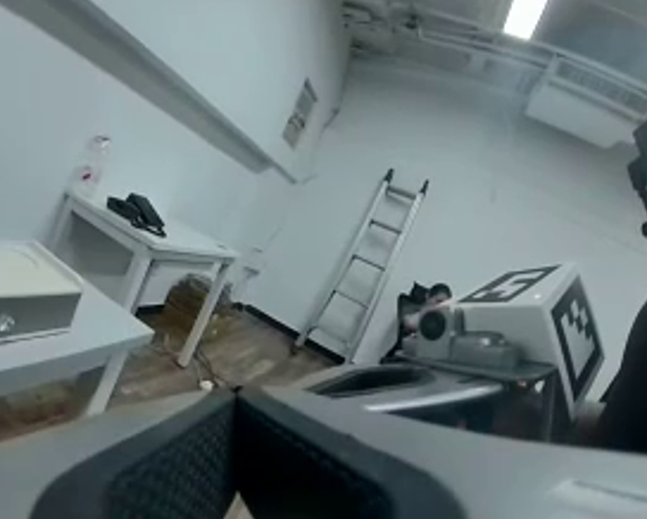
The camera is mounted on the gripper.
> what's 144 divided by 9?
144 divided by 9 is 16.
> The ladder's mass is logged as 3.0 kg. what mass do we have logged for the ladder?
The ladder's mass is logged as 3.0 kg.
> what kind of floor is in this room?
Wood-look flooring
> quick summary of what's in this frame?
A tilted wrist-camera view of a white-walled room with a ladder leaning on the wall, white tables on the left, and a box with black-and-white markers on the right, with dark gripper parts in the foreground.
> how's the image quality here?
It's a bit soft and low-res, with a cool tint.
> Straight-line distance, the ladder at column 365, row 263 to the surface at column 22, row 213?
Approx. 9.1 feet
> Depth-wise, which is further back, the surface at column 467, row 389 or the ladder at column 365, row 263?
The ladder at column 365, row 263
